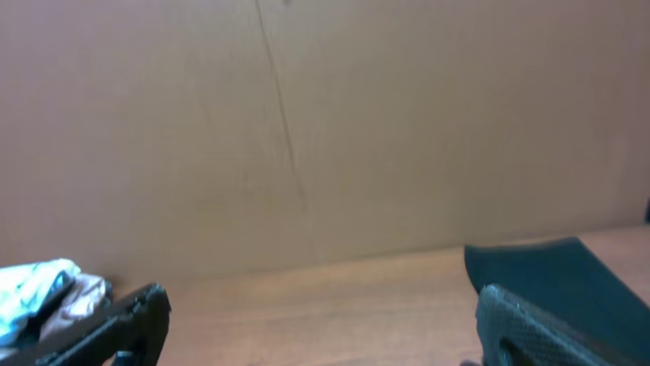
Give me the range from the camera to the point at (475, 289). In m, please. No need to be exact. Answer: That's 0.55 meters.
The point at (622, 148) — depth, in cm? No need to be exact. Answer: I'd say 58 centimeters.
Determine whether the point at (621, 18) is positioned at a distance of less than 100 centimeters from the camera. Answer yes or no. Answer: Yes.
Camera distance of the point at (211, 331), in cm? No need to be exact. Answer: The depth is 59 centimeters.
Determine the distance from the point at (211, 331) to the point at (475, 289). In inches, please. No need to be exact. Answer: Around 18 inches.
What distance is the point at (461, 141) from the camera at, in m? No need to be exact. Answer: Somewhere near 0.60 meters.
